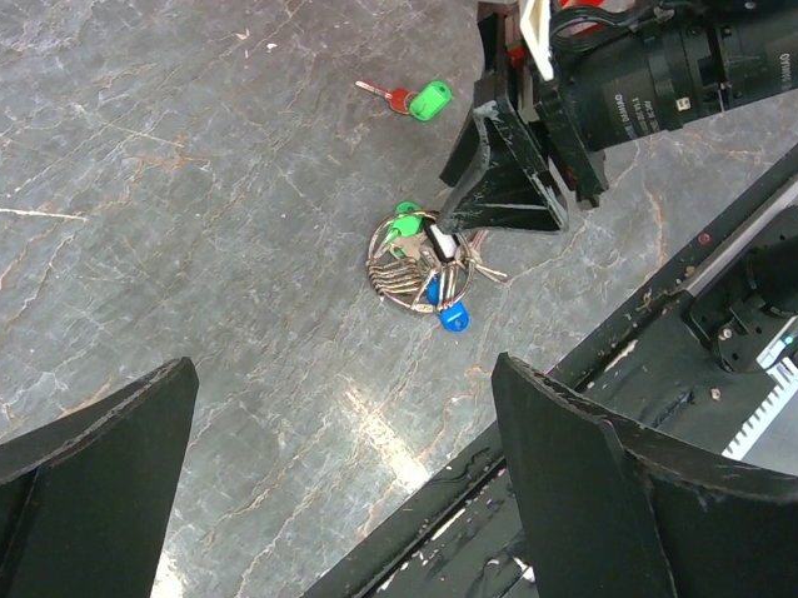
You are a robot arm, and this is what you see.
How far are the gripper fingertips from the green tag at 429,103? about 378 mm
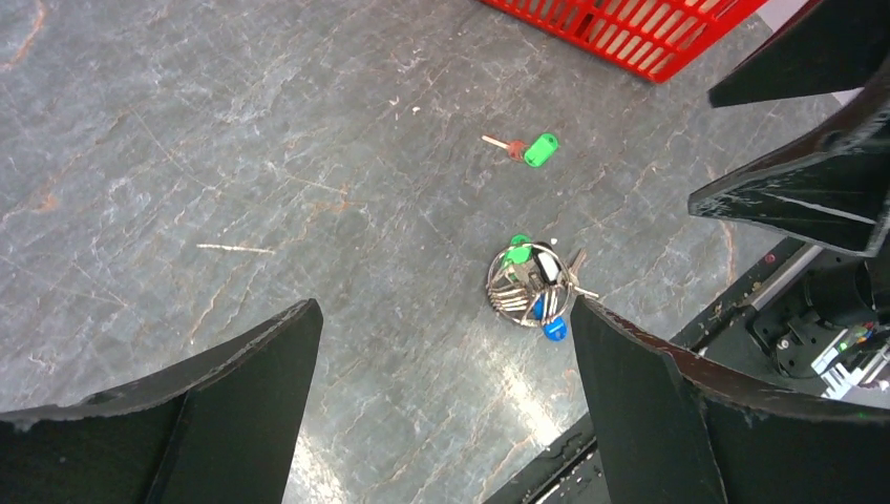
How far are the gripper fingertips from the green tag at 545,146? about 389 mm
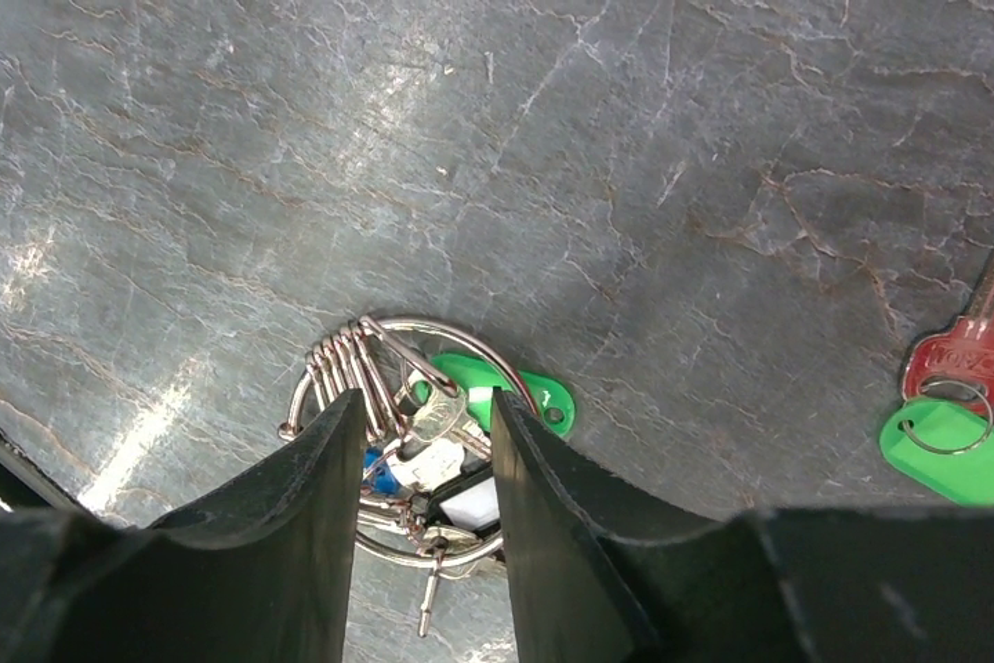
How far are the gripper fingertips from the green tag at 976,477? about 146 mm
